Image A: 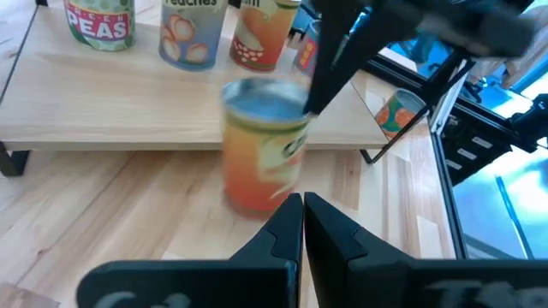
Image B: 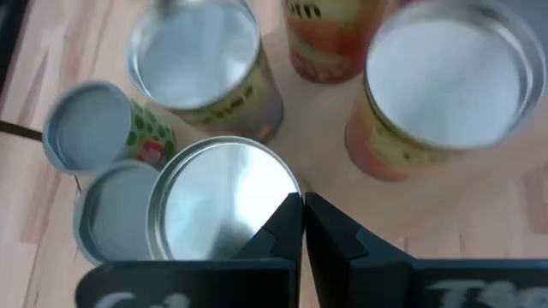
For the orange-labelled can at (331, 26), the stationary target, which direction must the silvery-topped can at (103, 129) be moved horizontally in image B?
Right
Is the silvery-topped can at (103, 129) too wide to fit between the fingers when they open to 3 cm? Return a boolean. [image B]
True
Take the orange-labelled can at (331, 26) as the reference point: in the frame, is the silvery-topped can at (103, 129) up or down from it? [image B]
Down
